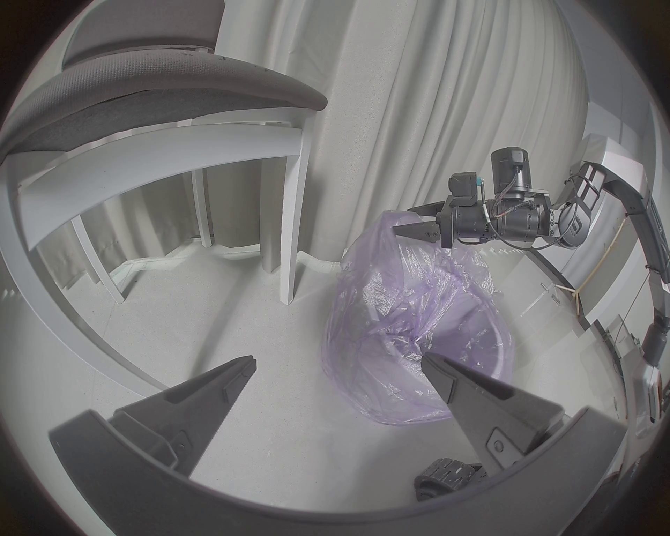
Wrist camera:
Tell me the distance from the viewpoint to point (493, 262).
98.9 centimeters.
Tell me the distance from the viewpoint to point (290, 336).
39.5 centimeters.
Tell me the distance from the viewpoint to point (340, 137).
37.8 centimeters.
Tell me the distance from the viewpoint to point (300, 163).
24.7 centimeters.
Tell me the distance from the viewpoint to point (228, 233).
50.8 centimeters.
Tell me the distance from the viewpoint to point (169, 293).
39.0 centimeters.
